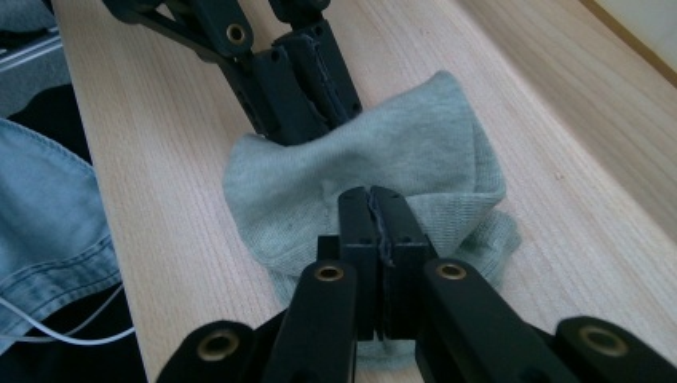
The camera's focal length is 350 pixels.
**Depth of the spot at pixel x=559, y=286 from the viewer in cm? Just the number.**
11.2

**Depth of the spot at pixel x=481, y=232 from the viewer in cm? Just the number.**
10.0

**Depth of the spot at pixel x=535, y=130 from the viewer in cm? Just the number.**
13.1

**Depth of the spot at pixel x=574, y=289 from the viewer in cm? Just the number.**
11.1

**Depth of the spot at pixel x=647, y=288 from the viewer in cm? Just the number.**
10.9

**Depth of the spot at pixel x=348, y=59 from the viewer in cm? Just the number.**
15.2

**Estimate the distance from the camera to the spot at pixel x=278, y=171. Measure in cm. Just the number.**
9.4

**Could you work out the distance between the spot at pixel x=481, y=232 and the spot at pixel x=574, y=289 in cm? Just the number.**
4.2

